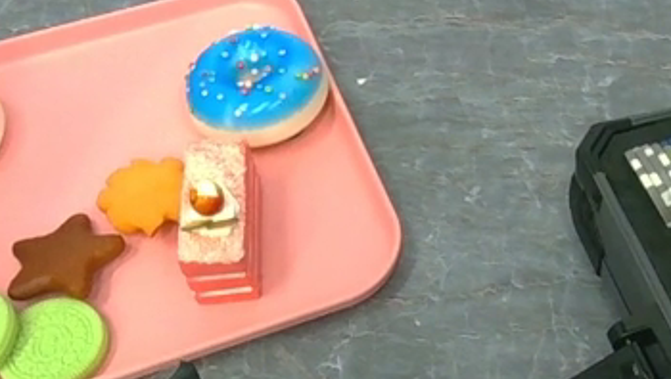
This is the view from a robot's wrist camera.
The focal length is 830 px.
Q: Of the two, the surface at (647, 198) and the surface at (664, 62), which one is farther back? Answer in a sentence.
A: It would be the surface at (664, 62).
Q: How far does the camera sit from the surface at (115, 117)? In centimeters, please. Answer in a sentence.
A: The camera is 44.0 centimetres from the surface at (115, 117).
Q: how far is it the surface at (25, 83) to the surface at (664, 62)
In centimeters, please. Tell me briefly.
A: About 33.5 centimetres.
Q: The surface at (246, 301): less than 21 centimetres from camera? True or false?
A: false
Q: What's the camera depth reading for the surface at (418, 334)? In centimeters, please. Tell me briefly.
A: Close to 34.4 centimetres.
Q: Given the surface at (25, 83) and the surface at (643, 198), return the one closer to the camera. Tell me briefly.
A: the surface at (643, 198)
